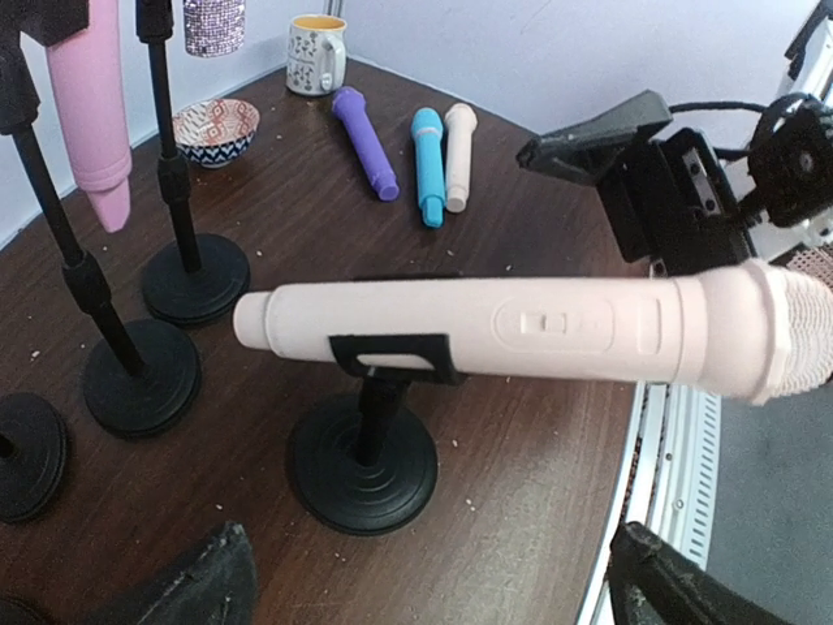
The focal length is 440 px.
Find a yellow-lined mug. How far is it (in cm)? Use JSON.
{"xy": [316, 65], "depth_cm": 57.6}
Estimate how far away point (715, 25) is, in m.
0.486
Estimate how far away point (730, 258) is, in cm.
16.7
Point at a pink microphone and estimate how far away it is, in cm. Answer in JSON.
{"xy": [85, 64], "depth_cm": 11.3}
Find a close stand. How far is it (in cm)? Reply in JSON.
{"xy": [362, 455], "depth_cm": 30.0}
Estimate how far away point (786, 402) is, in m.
0.482
